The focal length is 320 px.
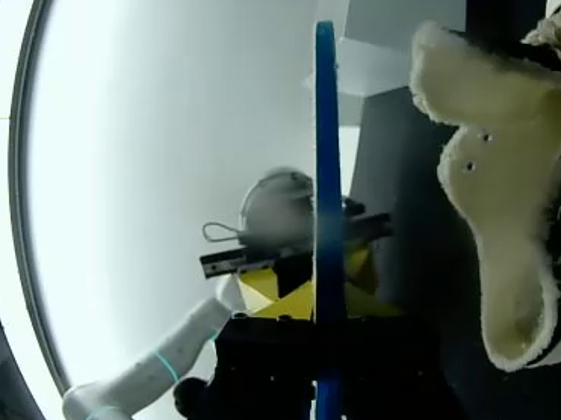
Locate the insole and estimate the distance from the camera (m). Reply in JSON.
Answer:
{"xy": [324, 194], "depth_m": 0.101}

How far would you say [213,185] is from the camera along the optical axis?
1.52 meters

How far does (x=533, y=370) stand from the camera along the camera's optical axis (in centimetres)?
15.7

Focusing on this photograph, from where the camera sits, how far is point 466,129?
14.0cm

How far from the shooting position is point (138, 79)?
1377 millimetres

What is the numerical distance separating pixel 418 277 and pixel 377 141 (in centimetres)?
28.6

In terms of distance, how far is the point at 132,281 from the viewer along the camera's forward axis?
162.5cm

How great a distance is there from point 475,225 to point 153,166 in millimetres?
1540

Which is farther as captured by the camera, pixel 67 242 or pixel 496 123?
pixel 67 242

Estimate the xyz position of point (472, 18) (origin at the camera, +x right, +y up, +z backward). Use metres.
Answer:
(0.204, 0.207, -0.255)

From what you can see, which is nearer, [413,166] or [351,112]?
[413,166]

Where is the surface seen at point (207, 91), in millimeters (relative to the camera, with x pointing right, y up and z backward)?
(-353, 541, -1401)

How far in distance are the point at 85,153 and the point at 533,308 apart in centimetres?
181.3

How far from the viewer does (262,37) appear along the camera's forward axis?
4.370 feet

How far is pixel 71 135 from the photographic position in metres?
1.43

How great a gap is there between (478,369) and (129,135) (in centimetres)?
162.0

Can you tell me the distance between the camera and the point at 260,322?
8.8 cm

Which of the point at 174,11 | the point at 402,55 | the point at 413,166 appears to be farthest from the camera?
the point at 174,11
